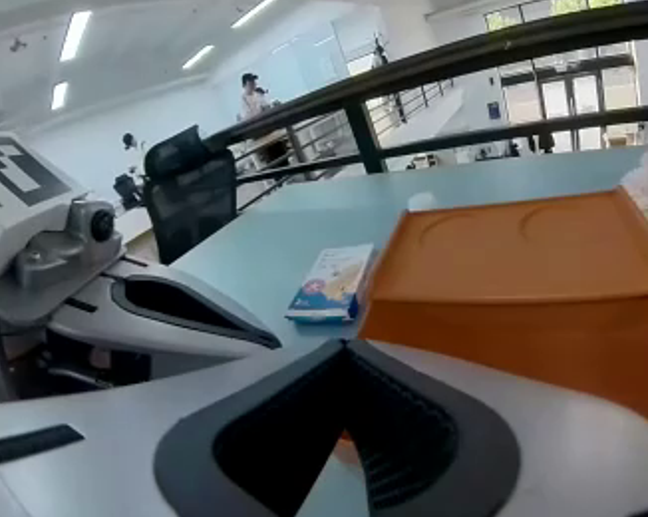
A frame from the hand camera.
The depth at the spot at pixel x=410, y=307 is 0.251 m.
The spot at pixel x=348, y=241 is farther from the camera than the spot at pixel x=567, y=255 by 0.322 m.
The straight-line distance between the spot at pixel x=535, y=195 and the spot at pixel x=410, y=307 is 0.314 m.
From the camera's viewpoint, the closer of the spot at pixel x=358, y=88 and the spot at pixel x=535, y=195 is the spot at pixel x=535, y=195.
The depth of the spot at pixel x=394, y=267 is 0.287 m.
The depth of the spot at pixel x=78, y=241 is 0.131 m.
